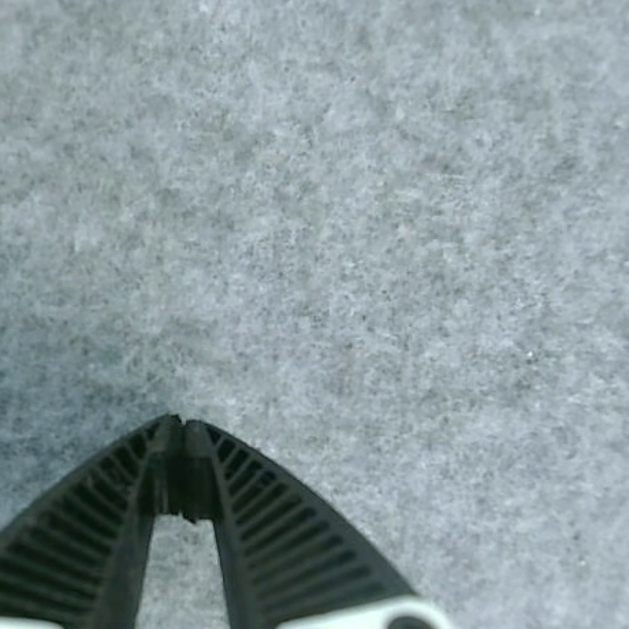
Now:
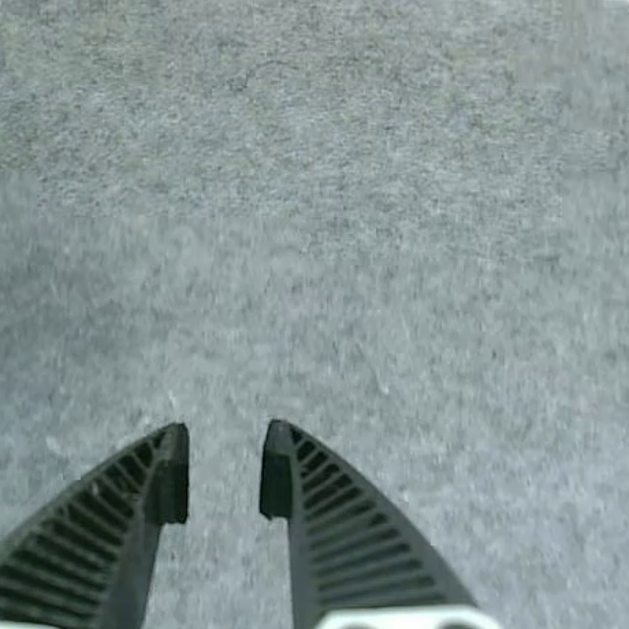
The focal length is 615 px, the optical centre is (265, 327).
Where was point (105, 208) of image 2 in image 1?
out of view
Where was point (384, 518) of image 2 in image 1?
on the gripper
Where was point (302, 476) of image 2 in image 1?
on the gripper
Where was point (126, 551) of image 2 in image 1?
on the gripper
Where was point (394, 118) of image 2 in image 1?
out of view
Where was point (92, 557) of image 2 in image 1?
on the gripper
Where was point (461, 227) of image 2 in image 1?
out of view
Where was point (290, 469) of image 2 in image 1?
on the gripper
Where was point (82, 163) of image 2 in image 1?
out of view
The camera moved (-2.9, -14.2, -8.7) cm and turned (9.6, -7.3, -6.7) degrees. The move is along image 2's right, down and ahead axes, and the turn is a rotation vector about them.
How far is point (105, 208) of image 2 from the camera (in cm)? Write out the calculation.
Match in image 1: out of view, so can't triangulate
Depth by eye ≈ 29.6 cm
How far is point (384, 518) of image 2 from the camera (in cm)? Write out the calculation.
Match in image 1: it moves with the camera, so can't triangulate
Depth by eye ≈ 9.7 cm
